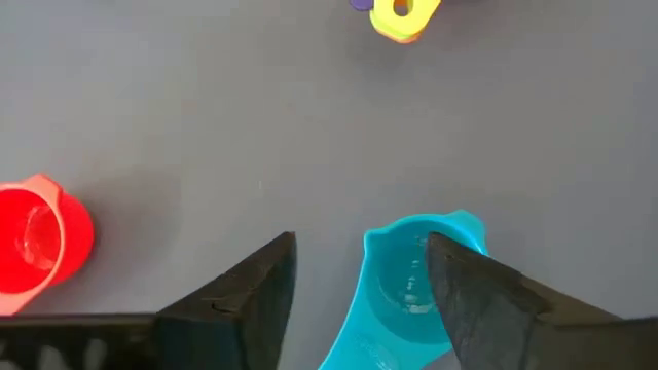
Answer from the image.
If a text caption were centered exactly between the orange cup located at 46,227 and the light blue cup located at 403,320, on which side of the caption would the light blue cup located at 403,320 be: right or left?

right

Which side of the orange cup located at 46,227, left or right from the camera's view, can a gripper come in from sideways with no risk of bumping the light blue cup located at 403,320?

left

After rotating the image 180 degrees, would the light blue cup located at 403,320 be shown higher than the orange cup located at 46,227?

yes

